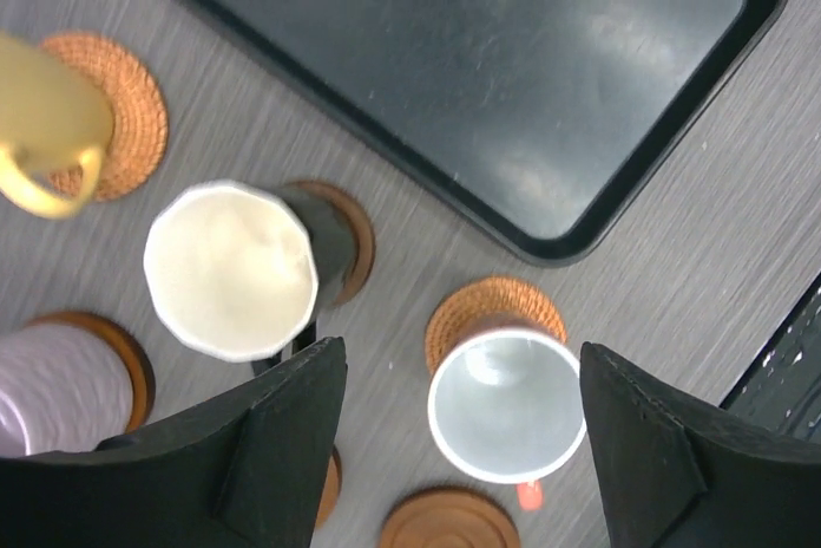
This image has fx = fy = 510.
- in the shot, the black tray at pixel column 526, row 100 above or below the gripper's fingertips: Above.
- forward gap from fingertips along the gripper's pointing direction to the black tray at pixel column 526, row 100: 8.8in.
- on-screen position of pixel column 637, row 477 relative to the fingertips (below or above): Below.
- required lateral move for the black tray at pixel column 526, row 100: Right.
